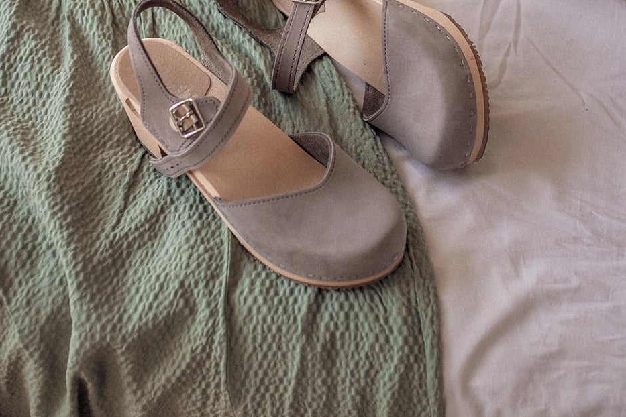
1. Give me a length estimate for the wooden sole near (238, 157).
9.1 inches end to end.
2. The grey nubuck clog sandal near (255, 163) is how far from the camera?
About 39.7 inches from the camera.
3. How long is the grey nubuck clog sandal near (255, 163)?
9.0 inches.
